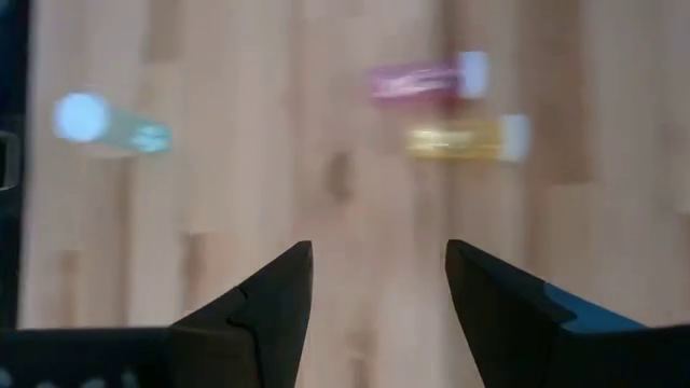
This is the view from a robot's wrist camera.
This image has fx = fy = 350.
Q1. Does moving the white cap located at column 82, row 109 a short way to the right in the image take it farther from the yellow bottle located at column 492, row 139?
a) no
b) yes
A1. a

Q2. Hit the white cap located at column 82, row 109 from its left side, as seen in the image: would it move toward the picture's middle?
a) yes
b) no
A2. a

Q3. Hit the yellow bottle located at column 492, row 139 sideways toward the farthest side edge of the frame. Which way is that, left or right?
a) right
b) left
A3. b

